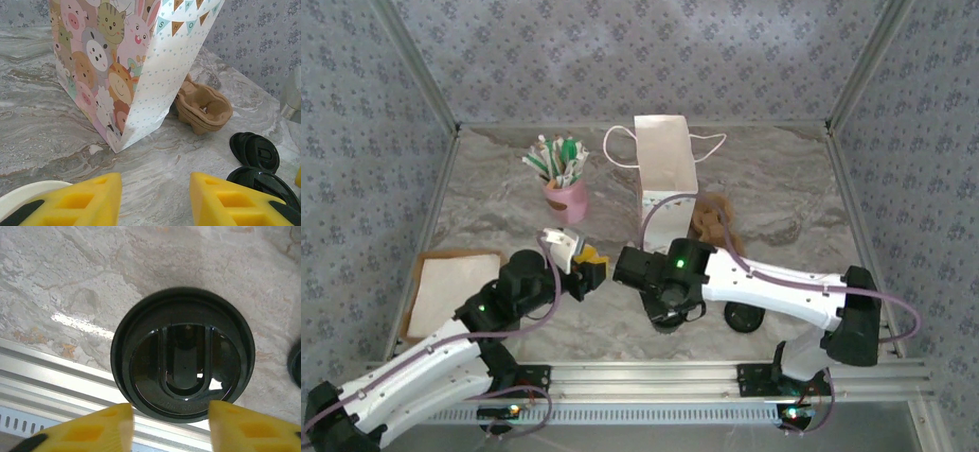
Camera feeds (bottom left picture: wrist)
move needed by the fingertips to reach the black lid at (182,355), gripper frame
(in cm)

Right by 0.6 cm / up by 1.4 cm / forward by 2.7 cm

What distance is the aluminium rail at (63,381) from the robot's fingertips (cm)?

20.8 cm

